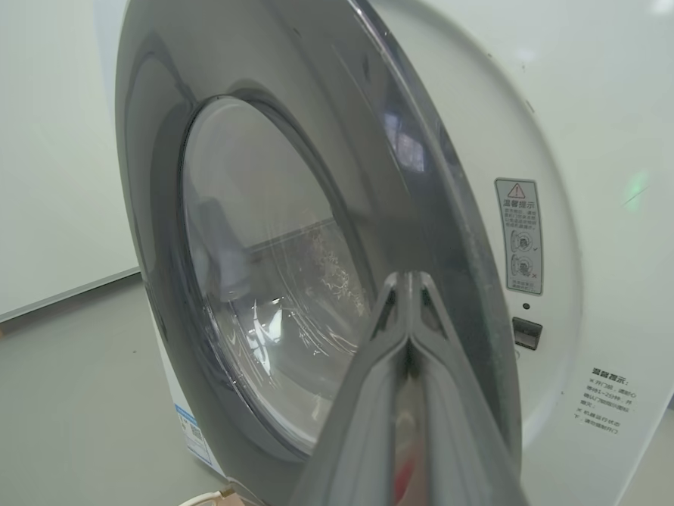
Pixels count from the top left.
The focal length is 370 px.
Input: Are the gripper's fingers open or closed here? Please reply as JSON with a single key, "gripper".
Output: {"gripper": "closed"}
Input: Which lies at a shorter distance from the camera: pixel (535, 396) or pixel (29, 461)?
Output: It's pixel (535, 396).
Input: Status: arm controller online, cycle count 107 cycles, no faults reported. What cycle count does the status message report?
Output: 107 cycles
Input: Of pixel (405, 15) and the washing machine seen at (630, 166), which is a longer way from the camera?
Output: I think pixel (405, 15).
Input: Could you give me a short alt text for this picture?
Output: Robot gripper in front of a front-loading washing machine
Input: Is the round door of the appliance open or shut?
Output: Open
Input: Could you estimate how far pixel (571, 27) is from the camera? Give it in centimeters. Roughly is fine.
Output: About 14 centimeters.
